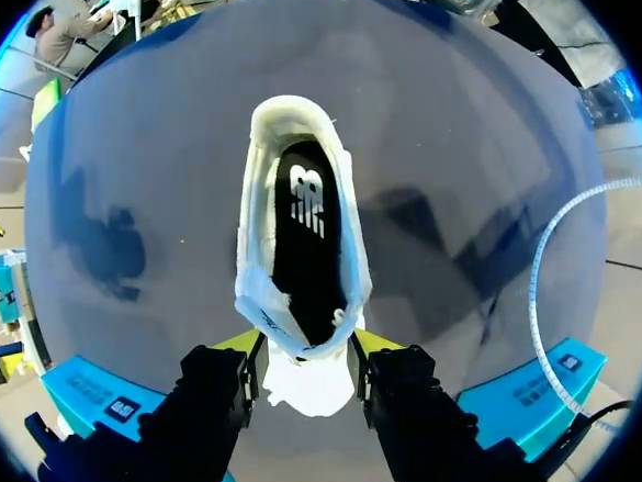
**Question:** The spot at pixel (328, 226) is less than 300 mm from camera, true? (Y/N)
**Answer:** Y.

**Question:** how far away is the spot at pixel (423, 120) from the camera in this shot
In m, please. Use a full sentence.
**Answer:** Along the camera's viewing axis, the spot at pixel (423, 120) is 0.225 m out.

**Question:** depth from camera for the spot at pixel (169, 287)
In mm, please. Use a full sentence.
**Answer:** In camera coordinates, the spot at pixel (169, 287) has a depth of 236 mm.

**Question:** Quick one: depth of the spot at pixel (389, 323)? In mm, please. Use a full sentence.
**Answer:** From where the picture was taken, the spot at pixel (389, 323) is about 240 mm away.

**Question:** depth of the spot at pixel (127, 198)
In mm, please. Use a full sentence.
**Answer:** Looking through the camera, the spot at pixel (127, 198) is about 228 mm away.

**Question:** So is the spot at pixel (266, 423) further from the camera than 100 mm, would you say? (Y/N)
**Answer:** Y.

